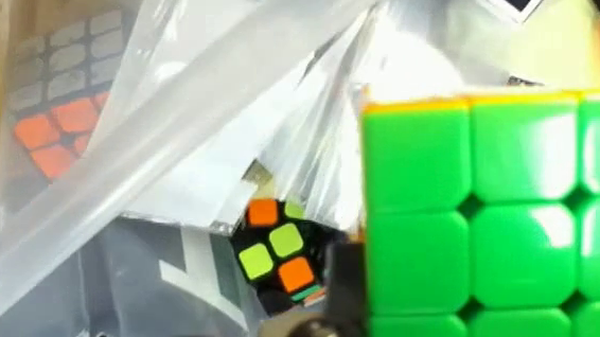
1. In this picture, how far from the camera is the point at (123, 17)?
31.2cm.
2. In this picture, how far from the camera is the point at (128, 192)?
21.9cm.
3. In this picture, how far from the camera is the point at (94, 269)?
32.7cm.
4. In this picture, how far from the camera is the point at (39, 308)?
28.7cm.
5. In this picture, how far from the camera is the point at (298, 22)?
20.1cm.
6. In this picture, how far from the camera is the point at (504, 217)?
13.5cm.
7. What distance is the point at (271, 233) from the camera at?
40.2cm.
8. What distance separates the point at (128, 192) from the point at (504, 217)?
11.8cm.
